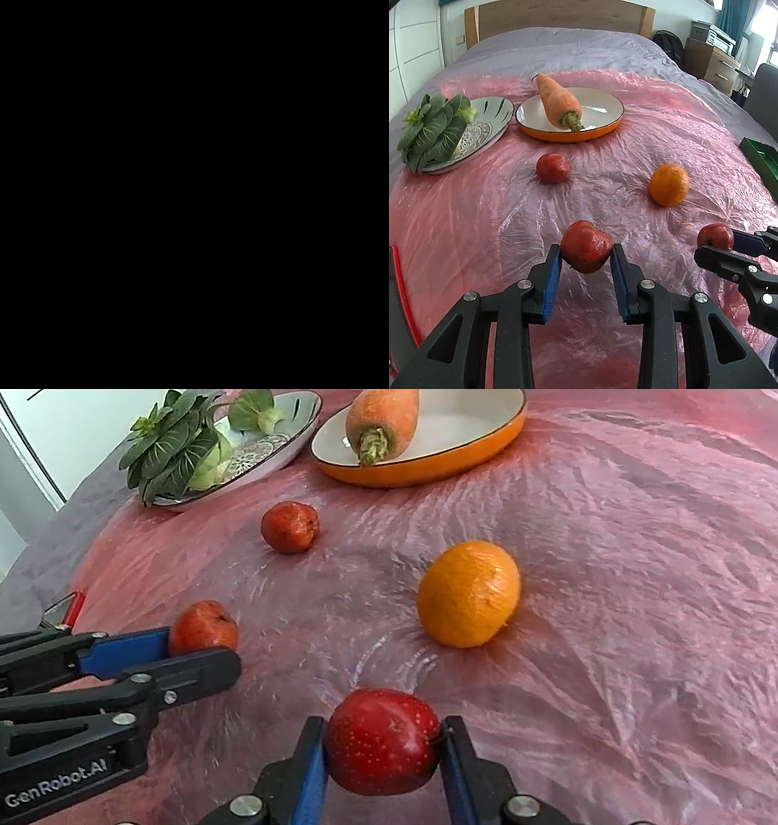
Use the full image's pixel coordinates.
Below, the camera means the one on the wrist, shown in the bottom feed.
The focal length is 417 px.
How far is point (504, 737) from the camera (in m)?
0.136
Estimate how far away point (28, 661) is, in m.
0.124
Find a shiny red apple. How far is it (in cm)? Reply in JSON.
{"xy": [383, 751], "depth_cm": 10.3}
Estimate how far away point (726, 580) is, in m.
0.137
